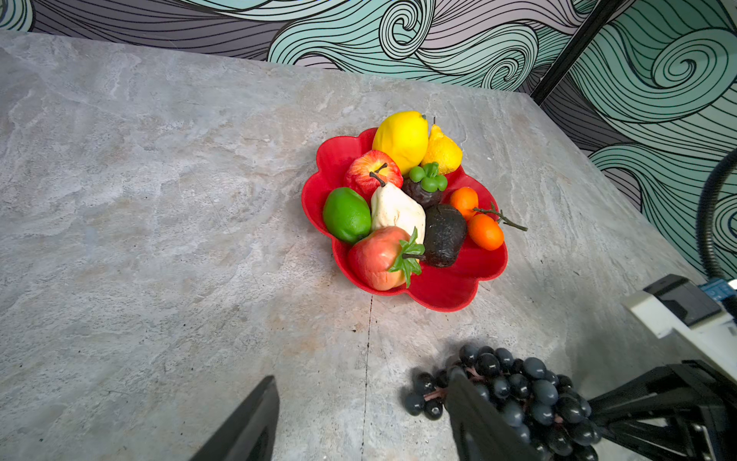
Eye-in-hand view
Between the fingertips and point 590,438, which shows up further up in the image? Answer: the fingertips
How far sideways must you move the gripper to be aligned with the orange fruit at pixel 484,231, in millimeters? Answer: 143 mm to the right
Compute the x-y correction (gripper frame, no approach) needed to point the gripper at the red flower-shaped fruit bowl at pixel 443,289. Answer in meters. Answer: 0.089 m to the right, 0.083 m down
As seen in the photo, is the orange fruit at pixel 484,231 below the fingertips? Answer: no
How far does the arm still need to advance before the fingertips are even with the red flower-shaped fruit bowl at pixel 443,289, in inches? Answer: approximately 6.3 in
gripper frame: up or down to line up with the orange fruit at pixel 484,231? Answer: down
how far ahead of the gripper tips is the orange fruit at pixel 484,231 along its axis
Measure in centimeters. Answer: approximately 20.4 cm
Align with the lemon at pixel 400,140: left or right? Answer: right
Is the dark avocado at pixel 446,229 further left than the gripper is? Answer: no
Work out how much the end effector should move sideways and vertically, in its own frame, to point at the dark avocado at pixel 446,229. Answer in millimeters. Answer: 99 mm to the right, 38 mm down
